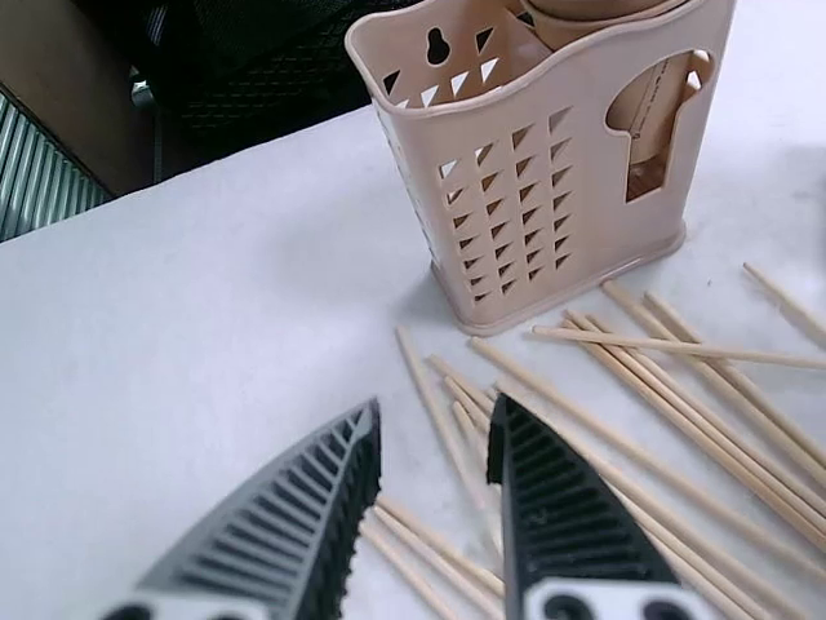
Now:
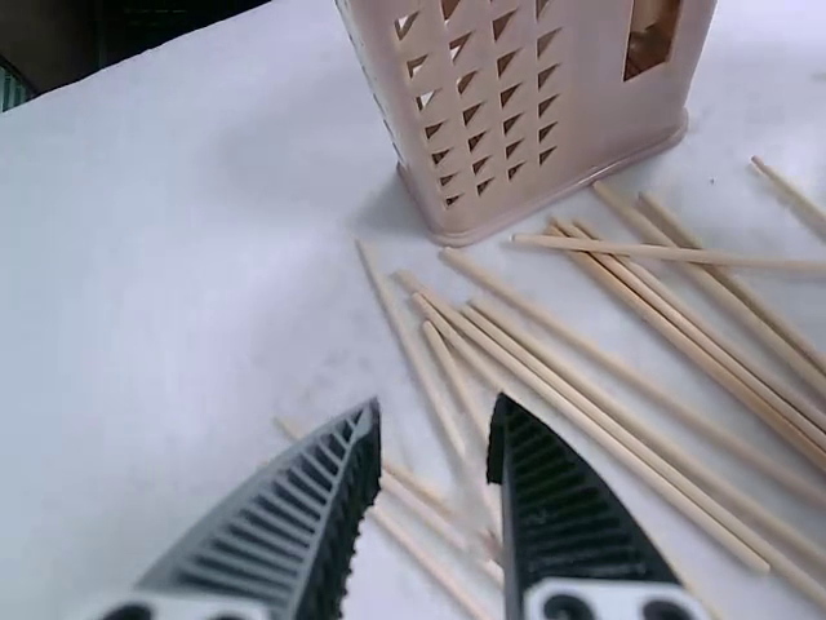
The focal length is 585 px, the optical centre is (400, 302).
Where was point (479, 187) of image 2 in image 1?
[503, 287]
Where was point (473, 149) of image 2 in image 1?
[498, 257]
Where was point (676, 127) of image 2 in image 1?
[676, 236]
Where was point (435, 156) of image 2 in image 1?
[467, 263]
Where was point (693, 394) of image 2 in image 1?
[695, 473]
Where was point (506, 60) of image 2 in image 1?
[527, 190]
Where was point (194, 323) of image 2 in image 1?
[252, 398]
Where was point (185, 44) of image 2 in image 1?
[250, 155]
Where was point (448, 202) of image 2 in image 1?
[476, 298]
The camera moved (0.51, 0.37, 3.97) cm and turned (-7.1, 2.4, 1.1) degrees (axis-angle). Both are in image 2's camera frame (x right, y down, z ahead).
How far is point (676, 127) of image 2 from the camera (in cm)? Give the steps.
Same point in image 1: (676, 236)
Lens distortion: small
With the camera's turn undone = (676, 236) rotated by (7.1, -2.4, -1.1) degrees = (650, 158)
Parallax in y = 158 - 127 = 31 px
Pixels from centre = 158 - 302 = -144 px
Depth = (focal length * move down - pixels from centre * move ahead) / parallax = (585 * 0.37 - (-144) * 3.97) / 31 = (216.45 - (-571.68)) / 31 = 788.13 / 31 = 25.4 cm
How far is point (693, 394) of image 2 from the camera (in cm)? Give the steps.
Same point in image 1: (695, 473)
Lens distortion: small
With the camera's turn undone = (695, 473) rotated by (7.1, -2.4, -1.1) degrees = (660, 389)
Parallax in x = 660 - 693 = -33 px
Pixels from centre = 660 - 400 = 260 px
Depth = (focal length * move right - pixels from centre * move ahead) / parallax = (585 * 0.51 - 260 * 3.97) / (-33) = (298.35 - 1032.2) / (-33) = -733.85 / (-33) = 22.2 cm
